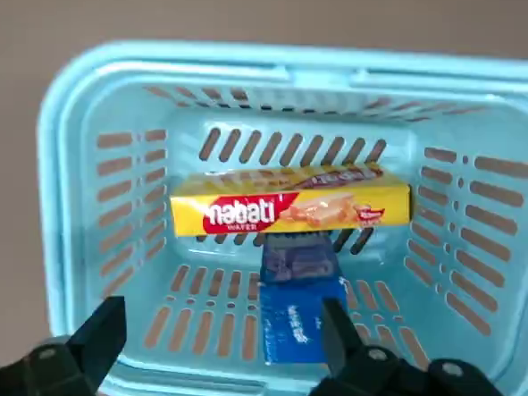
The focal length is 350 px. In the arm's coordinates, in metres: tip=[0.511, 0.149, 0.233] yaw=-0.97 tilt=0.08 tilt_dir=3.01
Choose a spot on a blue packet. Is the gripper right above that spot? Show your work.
Blue packet: pixel (300, 315)
Going straight down, the gripper lands at: (245, 222)
Offset right in the picture ≈ 0.040 m
Offset up in the picture ≈ -0.039 m
Picture right, in the arm's axes = (cos(yaw), sin(yaw)) = (cos(-0.97), sin(-0.97)) = (0.565, -0.825)
Picture up, in the arm's axes = (-sin(yaw), cos(yaw)) = (0.825, 0.565)
Move = offset right * picture right + offset up * picture up = 0.040 * (0.565, -0.825) + (-0.039) * (0.825, 0.565) = (-0.010, -0.055) m
Target = tip + move = (0.511, 0.149) + (-0.010, -0.055) = (0.501, 0.094) m
Length of the move = sqrt((-0.010)^2 + (-0.055)^2) = 0.056 m
Lined up (within 0.02 m)? 0.056 >= 0.02, so no
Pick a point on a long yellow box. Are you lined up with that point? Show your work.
Long yellow box: pixel (291, 209)
Going straight down, the gripper lands at: (245, 222)
Offset right in the picture ≈ 0.039 m
Offset up in the picture ≈ 0.011 m
Picture right, in the arm's axes = (cos(yaw), sin(yaw)) = (cos(-0.97), sin(-0.97)) = (0.565, -0.825)
Picture up, in the arm's axes = (-sin(yaw), cos(yaw)) = (0.825, 0.565)
Move = offset right * picture right + offset up * picture up = 0.039 * (0.565, -0.825) + 0.011 * (0.825, 0.565) = (0.031, -0.026) m
Target = tip + move = (0.511, 0.149) + (0.031, -0.026) = (0.542, 0.123) m
Length of the move = sqrt(0.031^2 + (-0.026)^2) = 0.040 m
Lined up (within 0.02 m)? 0.040 >= 0.02, so no
